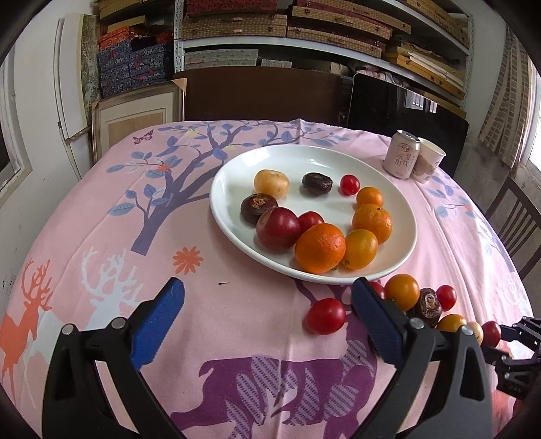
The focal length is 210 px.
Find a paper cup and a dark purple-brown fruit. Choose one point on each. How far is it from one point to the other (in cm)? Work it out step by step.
Paper cup: at (431, 154), depth ≈ 30.5 cm
Dark purple-brown fruit: at (254, 205), depth ≈ 21.7 cm
Offset across the image ≈ 36.2 cm
Depth offset = 30.5 - 21.7 = 8.8 cm
Distance = √(offset across the image² + depth offset²) = √(36.2² + 8.8²) = 37.3 cm
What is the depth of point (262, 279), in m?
0.18
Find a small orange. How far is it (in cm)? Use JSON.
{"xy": [320, 247], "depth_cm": 16.0}
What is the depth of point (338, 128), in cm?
51.7
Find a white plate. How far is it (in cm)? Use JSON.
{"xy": [296, 160], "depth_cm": 32.5}
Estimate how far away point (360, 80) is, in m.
0.78
